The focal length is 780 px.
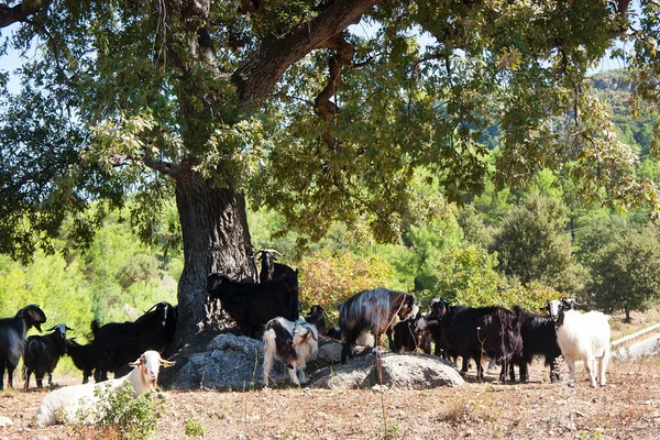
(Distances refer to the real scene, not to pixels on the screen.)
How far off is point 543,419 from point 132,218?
9719 mm

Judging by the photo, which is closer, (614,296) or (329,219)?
(329,219)

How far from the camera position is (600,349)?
10.3 metres

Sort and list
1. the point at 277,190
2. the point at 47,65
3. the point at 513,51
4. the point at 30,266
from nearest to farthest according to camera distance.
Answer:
the point at 513,51, the point at 47,65, the point at 277,190, the point at 30,266

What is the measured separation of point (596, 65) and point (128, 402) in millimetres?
10911

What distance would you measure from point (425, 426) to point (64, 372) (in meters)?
20.8

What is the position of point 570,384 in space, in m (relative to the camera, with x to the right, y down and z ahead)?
(3.20, 2.19, 10.34)

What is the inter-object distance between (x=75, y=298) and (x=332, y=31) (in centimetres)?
2071

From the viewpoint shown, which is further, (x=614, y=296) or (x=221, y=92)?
(x=614, y=296)

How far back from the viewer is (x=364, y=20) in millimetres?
15500

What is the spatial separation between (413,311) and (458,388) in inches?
98.0

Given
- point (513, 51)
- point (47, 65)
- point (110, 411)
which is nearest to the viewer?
point (110, 411)

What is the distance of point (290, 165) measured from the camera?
1689 centimetres

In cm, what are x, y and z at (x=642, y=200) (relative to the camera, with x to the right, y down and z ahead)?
(541, -33, 1344)

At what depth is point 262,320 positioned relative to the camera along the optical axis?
42.4 feet

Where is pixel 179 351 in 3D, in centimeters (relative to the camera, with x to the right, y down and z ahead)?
(-240, 210, 1241)

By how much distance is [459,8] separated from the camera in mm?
13352

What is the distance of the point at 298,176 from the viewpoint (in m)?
17.0

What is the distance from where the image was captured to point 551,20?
42.6ft

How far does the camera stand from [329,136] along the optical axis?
1620 cm

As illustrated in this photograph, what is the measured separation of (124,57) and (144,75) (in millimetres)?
403

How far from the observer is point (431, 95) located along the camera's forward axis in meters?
13.2

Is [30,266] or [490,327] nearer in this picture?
[490,327]
